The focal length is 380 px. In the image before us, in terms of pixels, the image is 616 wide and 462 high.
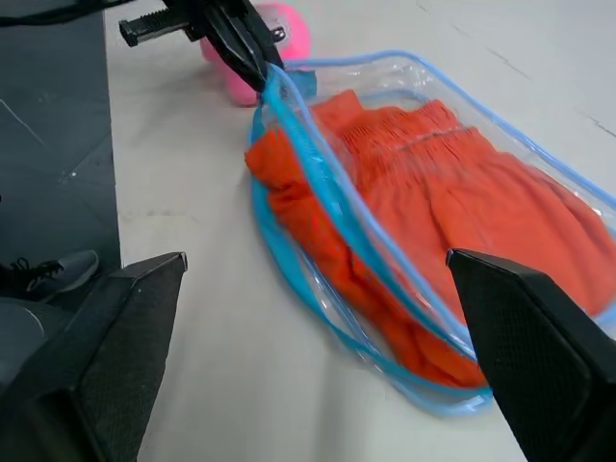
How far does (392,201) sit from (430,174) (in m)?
0.037

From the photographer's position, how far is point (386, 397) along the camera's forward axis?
17.5cm

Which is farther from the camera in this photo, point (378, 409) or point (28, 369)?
point (378, 409)

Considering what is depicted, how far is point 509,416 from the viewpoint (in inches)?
2.93

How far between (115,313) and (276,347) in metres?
0.136

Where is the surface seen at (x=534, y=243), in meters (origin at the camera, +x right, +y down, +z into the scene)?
(0.132, 0.008, 0.216)

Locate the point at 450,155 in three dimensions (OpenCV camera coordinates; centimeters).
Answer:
(9.9, -5.0, 25.5)

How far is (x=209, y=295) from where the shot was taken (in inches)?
8.30

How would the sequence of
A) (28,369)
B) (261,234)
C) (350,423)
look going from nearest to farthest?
1. (28,369)
2. (350,423)
3. (261,234)

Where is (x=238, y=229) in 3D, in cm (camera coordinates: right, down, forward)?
(-4.1, 0.0, 24.0)

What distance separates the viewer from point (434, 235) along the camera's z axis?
0.214 meters

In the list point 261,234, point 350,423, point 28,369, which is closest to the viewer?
point 28,369

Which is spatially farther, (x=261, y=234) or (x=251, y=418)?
(x=261, y=234)

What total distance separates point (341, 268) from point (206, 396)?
0.091 m

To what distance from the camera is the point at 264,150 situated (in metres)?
0.239

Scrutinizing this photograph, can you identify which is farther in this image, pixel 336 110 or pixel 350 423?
pixel 336 110

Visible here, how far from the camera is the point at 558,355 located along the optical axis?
0.061 metres

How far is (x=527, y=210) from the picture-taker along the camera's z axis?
9.01 inches

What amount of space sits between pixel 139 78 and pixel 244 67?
0.162 meters

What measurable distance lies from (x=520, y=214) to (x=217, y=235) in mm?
185

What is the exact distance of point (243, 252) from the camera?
0.229 m

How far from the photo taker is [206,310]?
20.5cm

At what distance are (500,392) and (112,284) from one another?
81 mm
